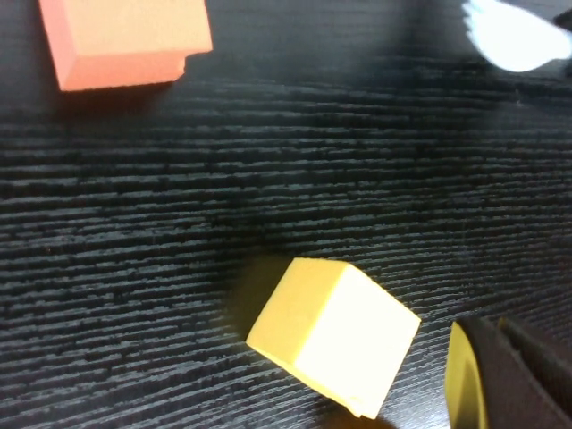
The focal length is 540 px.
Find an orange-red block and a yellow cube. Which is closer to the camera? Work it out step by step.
Orange-red block: at (126, 40), depth ≈ 14.4 cm
Yellow cube: at (335, 343), depth ≈ 16.5 cm
Comparison: 14.4 < 16.5
Answer: orange-red block
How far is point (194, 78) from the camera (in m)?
0.19
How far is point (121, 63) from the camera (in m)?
0.15
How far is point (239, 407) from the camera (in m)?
0.11
